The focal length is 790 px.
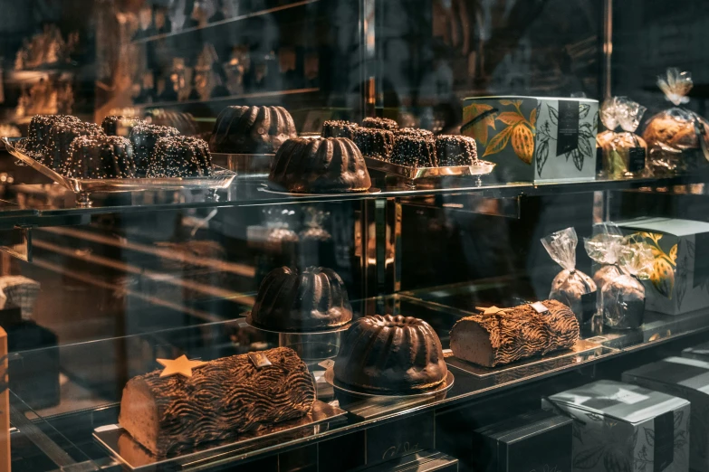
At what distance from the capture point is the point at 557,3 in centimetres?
231

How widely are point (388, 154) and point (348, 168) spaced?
0.21 m

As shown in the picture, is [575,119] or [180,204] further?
[575,119]

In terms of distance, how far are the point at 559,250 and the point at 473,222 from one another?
256mm

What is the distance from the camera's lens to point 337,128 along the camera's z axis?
185 cm

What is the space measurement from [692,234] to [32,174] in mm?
1852

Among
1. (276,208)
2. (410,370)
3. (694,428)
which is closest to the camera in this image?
(410,370)

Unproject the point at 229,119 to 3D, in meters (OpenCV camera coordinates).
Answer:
(-0.27, -0.25, 1.70)

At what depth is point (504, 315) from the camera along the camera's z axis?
1895mm

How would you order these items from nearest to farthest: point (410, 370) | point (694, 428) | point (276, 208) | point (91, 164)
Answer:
point (91, 164) → point (410, 370) → point (276, 208) → point (694, 428)

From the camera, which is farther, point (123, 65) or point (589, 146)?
point (589, 146)

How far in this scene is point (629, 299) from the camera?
7.16 feet

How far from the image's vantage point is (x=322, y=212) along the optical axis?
2.04 metres

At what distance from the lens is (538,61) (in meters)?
2.31

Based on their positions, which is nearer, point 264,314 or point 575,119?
point 264,314

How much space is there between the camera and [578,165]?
2189mm

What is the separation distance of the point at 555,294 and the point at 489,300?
0.18 metres

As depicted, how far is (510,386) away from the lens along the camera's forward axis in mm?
1751

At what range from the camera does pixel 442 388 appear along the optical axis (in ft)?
5.41

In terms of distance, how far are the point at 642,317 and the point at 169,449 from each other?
4.72ft

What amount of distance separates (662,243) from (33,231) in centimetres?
177

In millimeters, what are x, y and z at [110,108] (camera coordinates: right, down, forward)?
(-500, -260, 1617)

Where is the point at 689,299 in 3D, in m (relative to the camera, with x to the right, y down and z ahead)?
(1.00, 0.19, 2.37)
